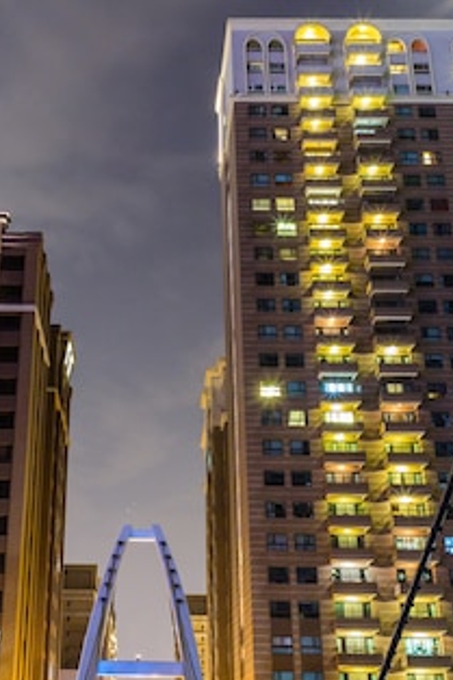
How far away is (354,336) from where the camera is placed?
76367 millimetres

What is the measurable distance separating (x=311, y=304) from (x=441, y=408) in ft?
43.0

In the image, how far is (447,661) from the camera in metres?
64.1

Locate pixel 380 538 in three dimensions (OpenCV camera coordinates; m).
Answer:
(11.25, 14.64, 69.45)

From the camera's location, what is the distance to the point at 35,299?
2981 inches

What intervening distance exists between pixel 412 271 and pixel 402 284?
2617 millimetres

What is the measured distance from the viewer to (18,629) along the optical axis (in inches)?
2475

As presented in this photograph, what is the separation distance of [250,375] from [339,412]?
291 inches

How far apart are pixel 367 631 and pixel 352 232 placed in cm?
3365

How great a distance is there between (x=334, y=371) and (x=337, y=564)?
15.3 m

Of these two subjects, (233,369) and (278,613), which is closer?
(278,613)

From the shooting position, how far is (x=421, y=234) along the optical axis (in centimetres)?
8130

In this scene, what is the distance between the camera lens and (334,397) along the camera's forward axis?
2893 inches

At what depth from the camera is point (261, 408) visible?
72528 mm

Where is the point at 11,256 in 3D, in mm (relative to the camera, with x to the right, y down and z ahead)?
(-18030, -7016, 77043)

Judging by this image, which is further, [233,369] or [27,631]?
[233,369]

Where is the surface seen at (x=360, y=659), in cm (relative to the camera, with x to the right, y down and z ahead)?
(923, 2213, 6484)

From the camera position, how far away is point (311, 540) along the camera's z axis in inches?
2690

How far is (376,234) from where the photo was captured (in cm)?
8041

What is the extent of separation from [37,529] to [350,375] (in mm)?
28549
